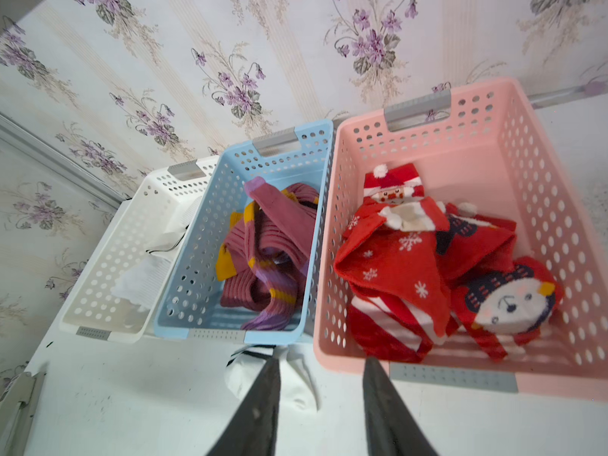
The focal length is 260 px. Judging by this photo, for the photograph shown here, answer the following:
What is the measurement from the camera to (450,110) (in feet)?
1.053

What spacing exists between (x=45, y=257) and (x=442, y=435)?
859 mm

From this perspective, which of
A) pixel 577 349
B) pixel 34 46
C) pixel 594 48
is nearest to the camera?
pixel 577 349

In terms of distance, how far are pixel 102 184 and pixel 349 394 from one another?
80.2cm

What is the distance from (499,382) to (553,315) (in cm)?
11.2

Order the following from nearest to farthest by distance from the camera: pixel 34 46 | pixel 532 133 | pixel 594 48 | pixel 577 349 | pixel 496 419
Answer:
pixel 577 349 < pixel 496 419 < pixel 532 133 < pixel 594 48 < pixel 34 46

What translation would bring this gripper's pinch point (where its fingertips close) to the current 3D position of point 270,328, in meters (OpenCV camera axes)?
(-0.041, 0.053, 0.188)

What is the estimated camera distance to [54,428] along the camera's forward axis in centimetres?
43.0

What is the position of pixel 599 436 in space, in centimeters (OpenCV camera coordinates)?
(22.3, 14.7, 18.1)

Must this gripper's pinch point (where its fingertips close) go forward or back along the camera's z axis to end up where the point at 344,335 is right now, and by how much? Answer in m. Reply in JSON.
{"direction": "forward", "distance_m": 0.177}

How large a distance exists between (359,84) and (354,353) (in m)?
0.367

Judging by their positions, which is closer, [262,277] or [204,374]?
[262,277]

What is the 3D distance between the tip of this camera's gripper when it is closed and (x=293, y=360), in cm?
23.8

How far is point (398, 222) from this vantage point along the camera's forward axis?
9.07 inches

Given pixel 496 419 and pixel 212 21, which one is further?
pixel 212 21

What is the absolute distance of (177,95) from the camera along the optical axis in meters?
0.478

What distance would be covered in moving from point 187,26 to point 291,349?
1.479 ft

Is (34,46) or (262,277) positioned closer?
(262,277)

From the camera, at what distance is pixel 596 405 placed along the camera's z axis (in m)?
0.189

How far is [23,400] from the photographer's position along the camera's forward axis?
0.471 metres

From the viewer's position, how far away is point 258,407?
0.232 feet

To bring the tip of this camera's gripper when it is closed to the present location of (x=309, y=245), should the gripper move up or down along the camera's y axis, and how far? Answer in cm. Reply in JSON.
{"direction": "up", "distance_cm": 2.9}

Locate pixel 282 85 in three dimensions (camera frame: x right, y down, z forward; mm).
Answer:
(-34, -222, 429)

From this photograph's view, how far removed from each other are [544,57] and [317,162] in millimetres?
340

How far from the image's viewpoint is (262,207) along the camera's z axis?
33.1 centimetres

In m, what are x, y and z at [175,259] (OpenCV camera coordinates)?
(-0.178, 0.041, 0.368)

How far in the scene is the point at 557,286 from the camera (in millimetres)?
205
